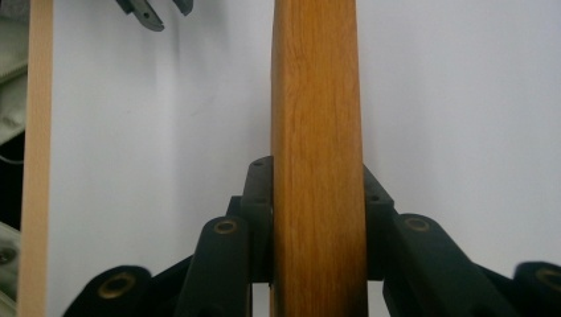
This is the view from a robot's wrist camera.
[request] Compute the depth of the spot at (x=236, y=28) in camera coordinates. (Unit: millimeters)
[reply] 239 millimeters
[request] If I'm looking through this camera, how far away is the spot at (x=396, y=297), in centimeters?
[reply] 7.0 centimeters
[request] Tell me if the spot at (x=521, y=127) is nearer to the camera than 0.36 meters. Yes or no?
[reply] yes
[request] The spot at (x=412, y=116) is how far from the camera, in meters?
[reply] 0.240 meters
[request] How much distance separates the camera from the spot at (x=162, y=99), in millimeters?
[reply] 230 millimeters
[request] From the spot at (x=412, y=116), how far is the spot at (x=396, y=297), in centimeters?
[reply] 20.1 centimeters
